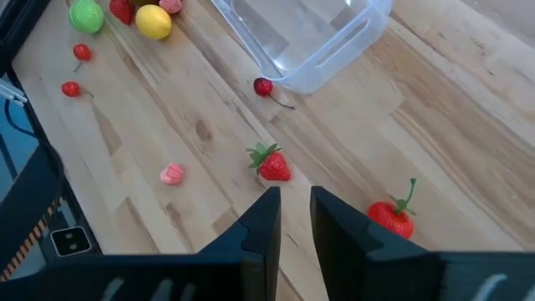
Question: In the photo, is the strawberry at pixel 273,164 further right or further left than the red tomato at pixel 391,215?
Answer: left

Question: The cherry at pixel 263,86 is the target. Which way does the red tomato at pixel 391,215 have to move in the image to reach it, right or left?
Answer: left

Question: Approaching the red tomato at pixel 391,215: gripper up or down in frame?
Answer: down

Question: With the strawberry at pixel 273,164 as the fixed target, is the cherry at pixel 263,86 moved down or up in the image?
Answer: down

